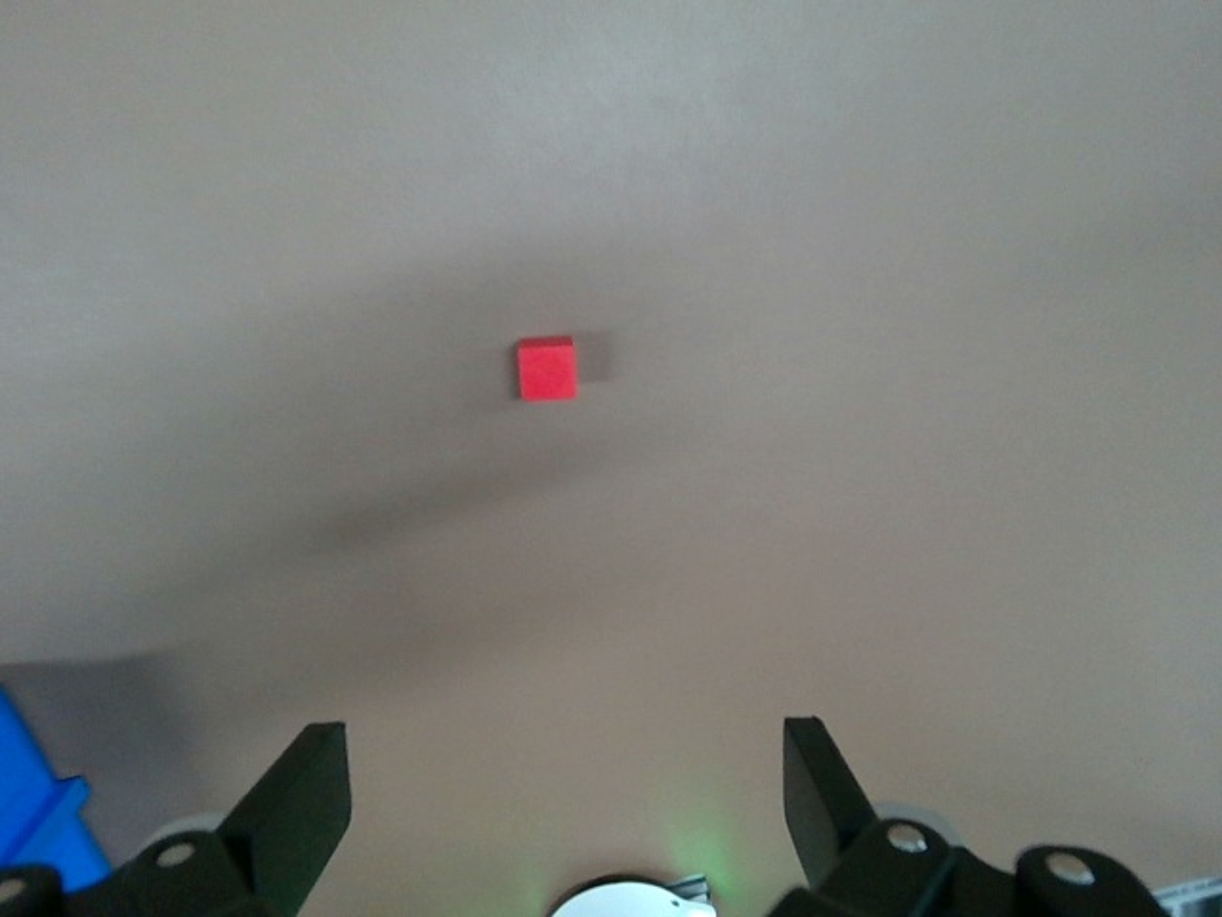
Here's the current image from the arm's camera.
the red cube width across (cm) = 3.6
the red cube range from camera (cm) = 48.3
